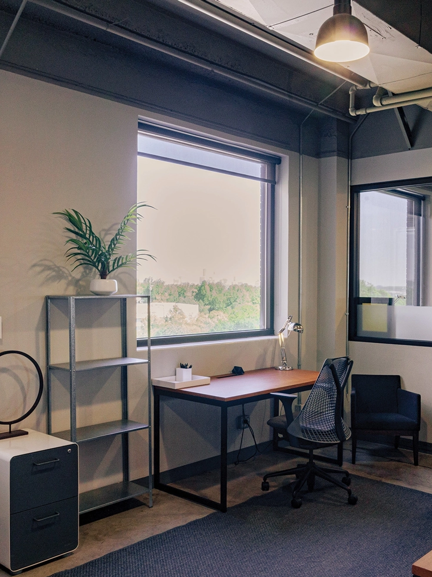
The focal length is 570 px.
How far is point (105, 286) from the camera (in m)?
3.541
